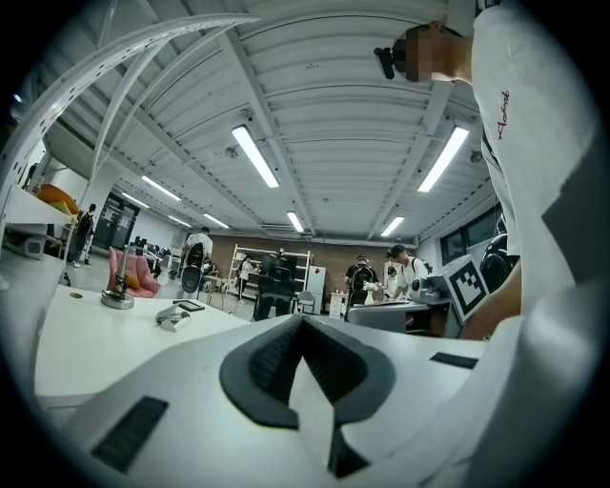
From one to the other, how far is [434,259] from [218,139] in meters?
5.857

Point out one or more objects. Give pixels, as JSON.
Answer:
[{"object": "case", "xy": [172, 317]}]

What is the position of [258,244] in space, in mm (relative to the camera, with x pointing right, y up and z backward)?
(-1584, -110, -4964)

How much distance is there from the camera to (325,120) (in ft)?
4.815

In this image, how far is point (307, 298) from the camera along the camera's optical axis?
362.6cm

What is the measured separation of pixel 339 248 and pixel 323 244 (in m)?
0.555

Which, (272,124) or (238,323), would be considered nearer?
(238,323)

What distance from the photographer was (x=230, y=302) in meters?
3.521

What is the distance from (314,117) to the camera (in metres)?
1.449

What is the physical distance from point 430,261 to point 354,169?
3767 mm

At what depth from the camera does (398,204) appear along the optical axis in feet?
9.432

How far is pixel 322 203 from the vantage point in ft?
11.221

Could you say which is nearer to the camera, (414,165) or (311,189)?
(414,165)

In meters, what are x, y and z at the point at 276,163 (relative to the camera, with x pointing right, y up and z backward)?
(-0.465, 1.371, -2.319)

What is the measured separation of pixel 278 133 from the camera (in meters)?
1.684

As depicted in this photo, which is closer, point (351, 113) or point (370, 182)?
point (351, 113)

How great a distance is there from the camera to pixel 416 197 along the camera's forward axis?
2.515 meters

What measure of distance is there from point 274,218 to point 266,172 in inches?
107.58
